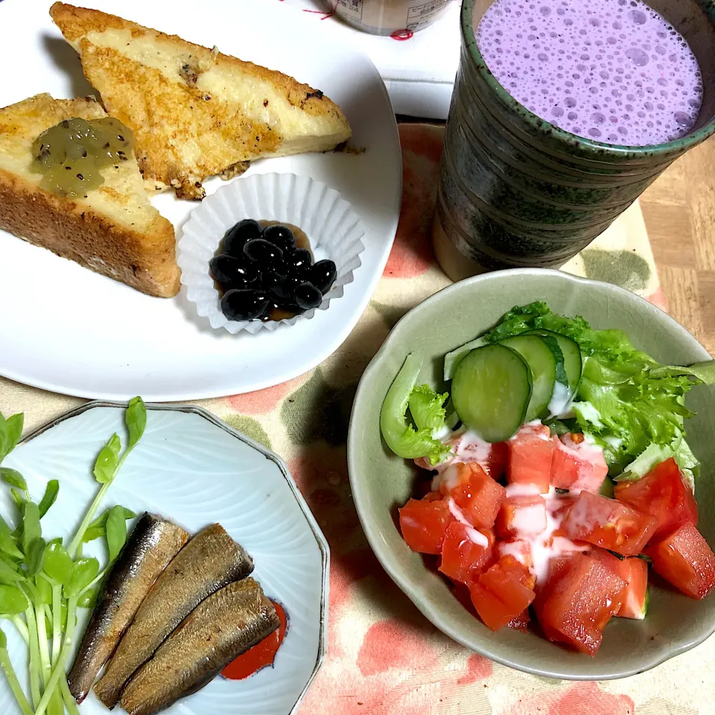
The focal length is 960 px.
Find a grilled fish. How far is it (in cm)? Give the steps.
Position in the image: (124, 595)
Edges: (71, 692), (165, 520)
Span in pixels = sqrt((165 - 71)^2 + (692 - 520)^2) = 196 px
Physical span ≈ 7.0 cm
Distance from the camera = focal length * physical span / span in pixels = 960 * 7.0 / 196 = 34.3 cm
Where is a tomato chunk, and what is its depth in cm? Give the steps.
Position in the image: (581, 602)
Edges: (567, 643), (596, 561)
Span in pixels = sqrt((596 - 567)^2 + (643 - 561)^2) = 87 px
Physical span ≈ 2.9 cm
Distance from the camera = focal length * physical span / span in pixels = 960 * 2.9 / 87 = 32.0 cm
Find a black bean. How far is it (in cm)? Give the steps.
Position in the image: (245, 304)
Edges: (221, 305), (269, 303)
Span in pixels = sqrt((269 - 221)^2 + (305 - 303)^2) = 48 px
Physical span ≈ 1.9 cm
Distance from the camera = focal length * physical span / span in pixels = 960 * 1.9 / 48 = 38.0 cm
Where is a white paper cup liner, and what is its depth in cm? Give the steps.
Position in the image: (269, 206)
Edges: (178, 261), (354, 212)
Span in pixels = sqrt((354 - 178)^2 + (261 - 212)^2) = 183 px
Physical span ≈ 7.5 cm
Distance from the camera = focal length * physical span / span in pixels = 960 * 7.5 / 183 = 39.3 cm
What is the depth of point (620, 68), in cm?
32.1
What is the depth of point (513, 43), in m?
0.322
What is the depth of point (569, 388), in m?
0.344
